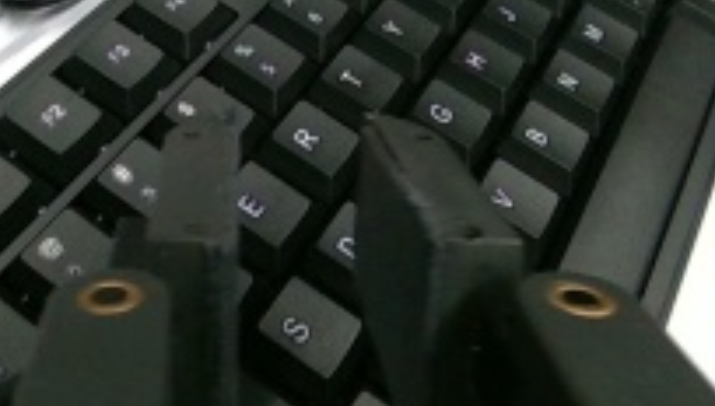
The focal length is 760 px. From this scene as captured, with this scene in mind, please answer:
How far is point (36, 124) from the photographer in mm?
131

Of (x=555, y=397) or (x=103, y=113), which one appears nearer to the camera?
(x=555, y=397)

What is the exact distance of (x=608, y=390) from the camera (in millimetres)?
63

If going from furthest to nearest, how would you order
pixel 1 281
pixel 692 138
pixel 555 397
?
1. pixel 692 138
2. pixel 1 281
3. pixel 555 397

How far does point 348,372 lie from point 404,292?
0.048 metres

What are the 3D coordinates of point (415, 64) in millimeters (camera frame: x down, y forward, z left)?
(-30, 166, -12)

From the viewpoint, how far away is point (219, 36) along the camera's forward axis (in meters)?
0.159

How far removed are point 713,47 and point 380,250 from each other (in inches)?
5.44

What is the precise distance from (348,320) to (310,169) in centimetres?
3.0

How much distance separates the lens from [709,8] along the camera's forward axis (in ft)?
0.668

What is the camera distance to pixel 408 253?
85 mm

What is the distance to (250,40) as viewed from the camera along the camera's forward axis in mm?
155

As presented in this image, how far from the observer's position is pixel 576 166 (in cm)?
16.3

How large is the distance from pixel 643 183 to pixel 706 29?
0.058 meters

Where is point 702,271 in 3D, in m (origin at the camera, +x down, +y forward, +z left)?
(0.014, 0.181, -0.073)

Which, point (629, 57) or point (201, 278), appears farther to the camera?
point (629, 57)

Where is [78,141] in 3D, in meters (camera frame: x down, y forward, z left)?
(-0.011, 0.132, 0.051)

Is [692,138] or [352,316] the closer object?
[352,316]

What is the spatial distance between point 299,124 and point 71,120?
0.143ft

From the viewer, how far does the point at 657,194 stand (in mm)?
167

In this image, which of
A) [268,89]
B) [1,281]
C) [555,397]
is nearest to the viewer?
[555,397]

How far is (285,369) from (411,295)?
0.049 metres

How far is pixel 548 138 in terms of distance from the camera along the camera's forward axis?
0.164 metres
